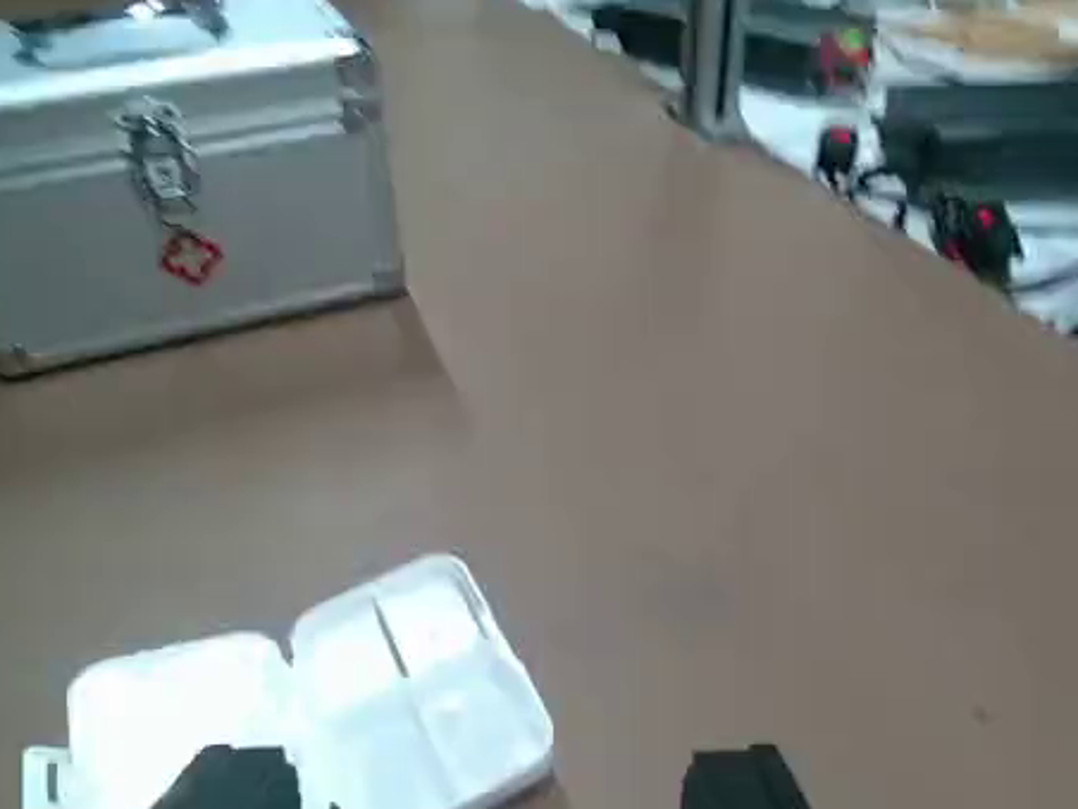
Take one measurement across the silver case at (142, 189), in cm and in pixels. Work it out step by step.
True span ≈ 17.6 cm
Edge pixels: (104, 14), (176, 341)
Apparent span = √((176 - 104)² + (341 - 14)²) = 335 px
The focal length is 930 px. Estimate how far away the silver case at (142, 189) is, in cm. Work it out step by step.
Distance = focal length × true span / apparent span = 930 × 17.6 / 335 = 48.9 cm
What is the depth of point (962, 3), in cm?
111.6
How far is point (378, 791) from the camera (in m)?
0.305
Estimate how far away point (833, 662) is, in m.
0.362
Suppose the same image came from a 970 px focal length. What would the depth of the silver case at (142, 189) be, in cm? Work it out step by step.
Distance = focal length × true span / apparent span = 970 × 17.6 / 335 = 51.0 cm
